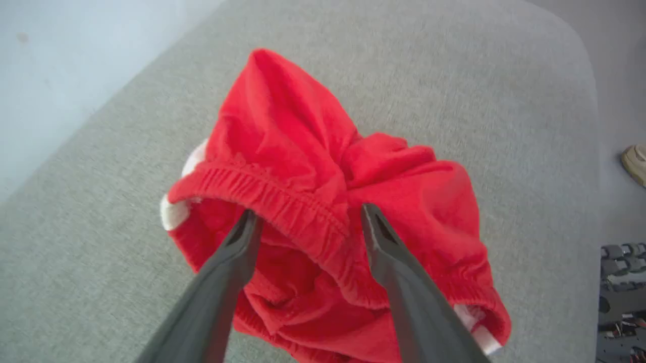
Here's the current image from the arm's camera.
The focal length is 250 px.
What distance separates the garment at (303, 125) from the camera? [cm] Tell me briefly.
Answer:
The camera is 13.6 centimeters from the garment at (303, 125).
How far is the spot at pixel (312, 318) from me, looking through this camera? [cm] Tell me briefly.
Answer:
Close to 11.6 centimeters.
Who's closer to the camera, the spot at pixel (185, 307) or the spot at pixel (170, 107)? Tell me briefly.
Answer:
Closer: the spot at pixel (185, 307)
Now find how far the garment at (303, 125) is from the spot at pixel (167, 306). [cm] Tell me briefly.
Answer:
The distance is about 14.4 centimeters.
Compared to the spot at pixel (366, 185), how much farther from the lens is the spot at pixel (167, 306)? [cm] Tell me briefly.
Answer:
It's 2.4 centimeters deeper.
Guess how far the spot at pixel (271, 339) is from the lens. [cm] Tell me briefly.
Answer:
About 12.2 centimeters.
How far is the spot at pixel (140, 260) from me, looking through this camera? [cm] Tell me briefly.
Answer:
About 17.2 centimeters from the camera.
